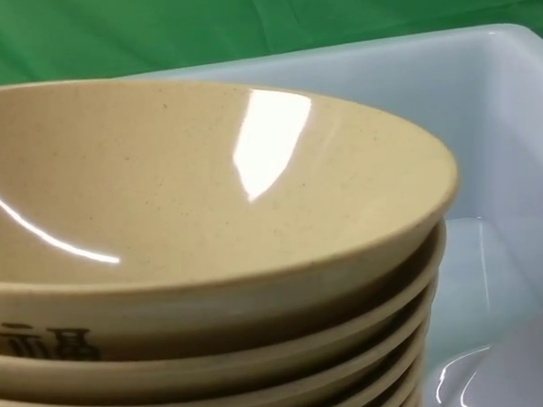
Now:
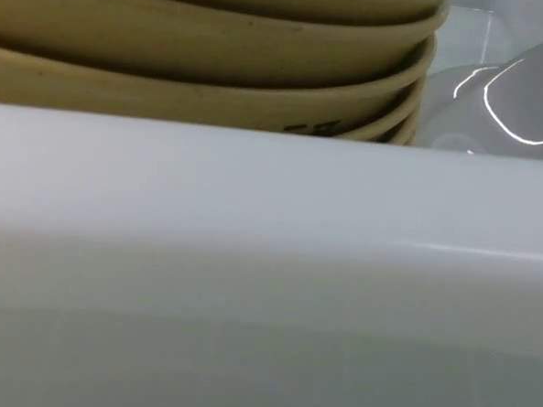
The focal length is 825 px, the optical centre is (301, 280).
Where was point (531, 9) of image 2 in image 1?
[514, 215]
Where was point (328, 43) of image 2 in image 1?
out of view
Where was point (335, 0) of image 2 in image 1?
out of view
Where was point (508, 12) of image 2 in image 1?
[496, 215]
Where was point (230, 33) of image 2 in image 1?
out of view
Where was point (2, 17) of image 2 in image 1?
out of view
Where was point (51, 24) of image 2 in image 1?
out of view
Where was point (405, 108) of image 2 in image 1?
out of view
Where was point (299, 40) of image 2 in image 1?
out of view
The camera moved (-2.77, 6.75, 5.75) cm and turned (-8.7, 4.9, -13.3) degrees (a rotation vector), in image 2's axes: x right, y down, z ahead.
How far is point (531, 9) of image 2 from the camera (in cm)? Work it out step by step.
Match in image 1: (514, 215)
Lens distortion: small
Corrected for the turn = (514, 215) rotated by (8.7, -4.9, 13.3) degrees = (468, 133)
Shift in y = 133 - 9 = 124 px
Pixels from centre = 133 - 280 = -147 px
Depth = (focal length * move down - pixels from centre * move ahead) / shift = (825 * 6.75 - (-147) * 5.75) / 124 = (5568.75 - (-845.25)) / 124 = 6414 / 124 = 51.7 cm
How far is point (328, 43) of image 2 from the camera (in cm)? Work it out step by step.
Match in image 1: out of view, so can't triangulate
Depth by eye ≈ 17.2 cm
